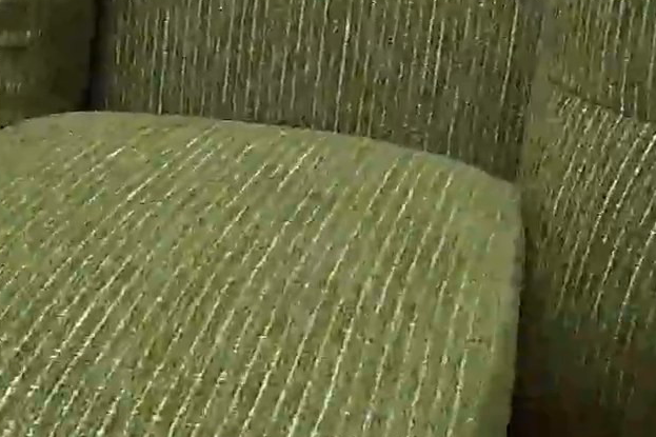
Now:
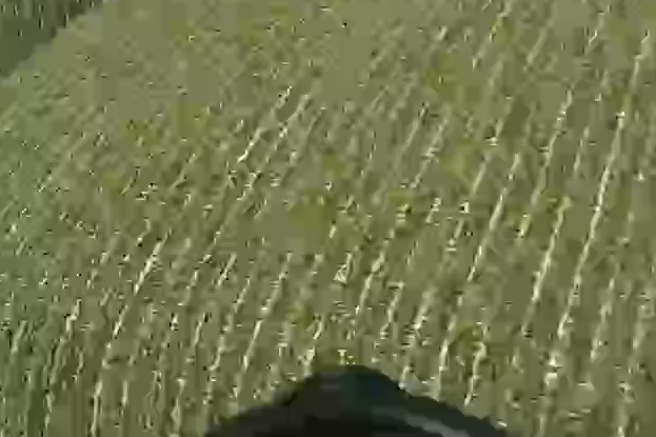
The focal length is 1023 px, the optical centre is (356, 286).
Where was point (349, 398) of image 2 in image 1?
out of view
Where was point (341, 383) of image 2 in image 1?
out of view
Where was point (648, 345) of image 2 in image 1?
out of view
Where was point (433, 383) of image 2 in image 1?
out of view
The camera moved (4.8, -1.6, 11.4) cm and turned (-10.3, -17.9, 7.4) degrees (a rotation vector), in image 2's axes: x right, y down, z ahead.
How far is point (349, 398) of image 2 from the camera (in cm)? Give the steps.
Same point in image 1: out of view, so can't triangulate
Estimated depth ≈ 11.7 cm
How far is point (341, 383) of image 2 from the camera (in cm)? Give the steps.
Same point in image 1: out of view, so can't triangulate
Estimated depth ≈ 11.9 cm
